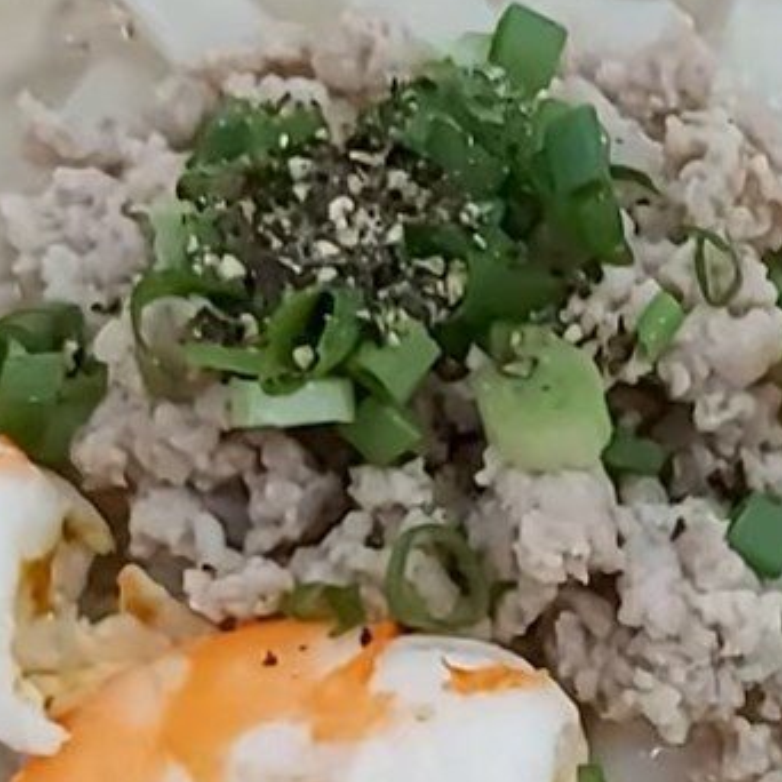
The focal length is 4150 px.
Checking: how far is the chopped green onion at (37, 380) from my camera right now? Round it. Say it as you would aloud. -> twenty-nine centimetres
